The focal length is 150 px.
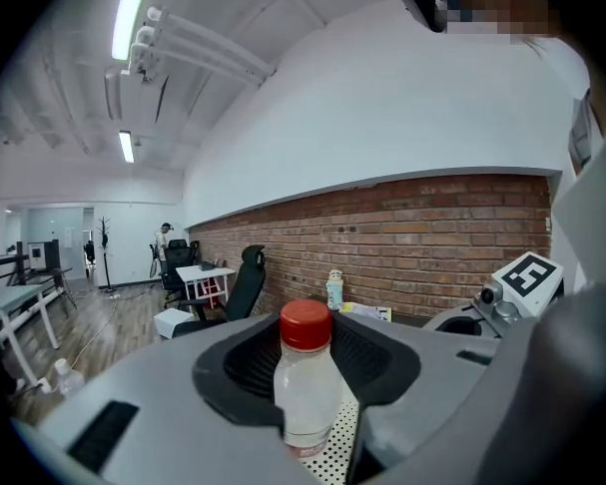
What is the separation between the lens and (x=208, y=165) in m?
2.039

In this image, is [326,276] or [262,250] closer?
[326,276]

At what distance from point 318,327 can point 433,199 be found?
800 millimetres

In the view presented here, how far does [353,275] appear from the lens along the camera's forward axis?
84.3 centimetres

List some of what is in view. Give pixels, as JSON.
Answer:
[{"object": "red-capped bottle", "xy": [306, 386]}]

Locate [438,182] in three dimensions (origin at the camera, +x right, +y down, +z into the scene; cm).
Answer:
(63.4, -28.0, 53.4)

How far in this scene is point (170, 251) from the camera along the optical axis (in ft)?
7.394

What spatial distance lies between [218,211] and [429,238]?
80.74 inches

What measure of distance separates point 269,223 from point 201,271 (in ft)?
3.892

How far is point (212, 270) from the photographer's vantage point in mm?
1751

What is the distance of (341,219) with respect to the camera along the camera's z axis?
873 millimetres

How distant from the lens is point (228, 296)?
67.00 inches

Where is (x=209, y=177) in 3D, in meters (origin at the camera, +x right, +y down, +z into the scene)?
(-1.431, -0.995, 1.977)

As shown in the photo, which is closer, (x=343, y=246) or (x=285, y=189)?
(x=343, y=246)

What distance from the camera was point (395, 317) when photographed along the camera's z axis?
0.645 meters

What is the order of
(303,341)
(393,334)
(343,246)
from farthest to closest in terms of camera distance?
1. (343,246)
2. (303,341)
3. (393,334)

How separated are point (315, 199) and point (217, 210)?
1419 millimetres

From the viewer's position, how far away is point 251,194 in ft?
4.033
